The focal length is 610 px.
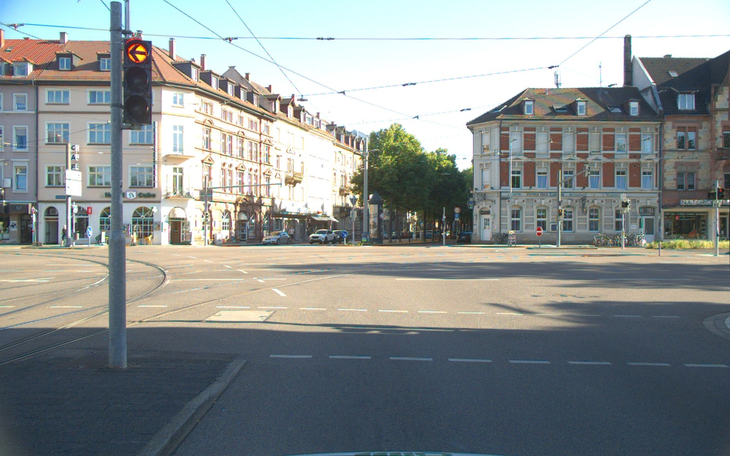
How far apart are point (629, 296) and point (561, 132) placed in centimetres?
4715

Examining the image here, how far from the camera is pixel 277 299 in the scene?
1180 cm

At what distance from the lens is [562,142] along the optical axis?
58.0 meters

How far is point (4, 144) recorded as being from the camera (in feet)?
187

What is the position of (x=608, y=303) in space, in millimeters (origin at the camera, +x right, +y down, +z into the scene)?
(4815, 1524, 12452)

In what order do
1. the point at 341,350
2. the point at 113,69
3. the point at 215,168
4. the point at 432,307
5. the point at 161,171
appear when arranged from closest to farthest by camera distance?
1. the point at 113,69
2. the point at 341,350
3. the point at 432,307
4. the point at 161,171
5. the point at 215,168

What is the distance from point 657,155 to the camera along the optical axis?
58.1 metres

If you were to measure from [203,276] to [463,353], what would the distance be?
11.5 m

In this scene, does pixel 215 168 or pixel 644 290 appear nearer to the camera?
pixel 644 290

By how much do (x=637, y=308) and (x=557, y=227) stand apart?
141 ft

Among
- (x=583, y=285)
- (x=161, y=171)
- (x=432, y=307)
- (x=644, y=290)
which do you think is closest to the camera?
(x=432, y=307)

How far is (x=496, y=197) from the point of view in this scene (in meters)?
57.9

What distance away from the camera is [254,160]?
71.7m

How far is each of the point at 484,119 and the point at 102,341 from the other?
178 ft

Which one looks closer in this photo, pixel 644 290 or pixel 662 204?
pixel 644 290

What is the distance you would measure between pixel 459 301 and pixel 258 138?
63578 millimetres

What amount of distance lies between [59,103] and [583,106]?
49.2 metres

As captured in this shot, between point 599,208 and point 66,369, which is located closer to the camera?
point 66,369

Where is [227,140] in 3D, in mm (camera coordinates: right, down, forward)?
(-15351, -8498, 65621)

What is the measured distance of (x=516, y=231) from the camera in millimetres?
57861

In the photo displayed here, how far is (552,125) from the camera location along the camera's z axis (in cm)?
5803

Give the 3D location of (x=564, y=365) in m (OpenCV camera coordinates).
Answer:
(2.18, 1.51, 6.91)

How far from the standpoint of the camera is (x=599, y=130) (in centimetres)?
5814
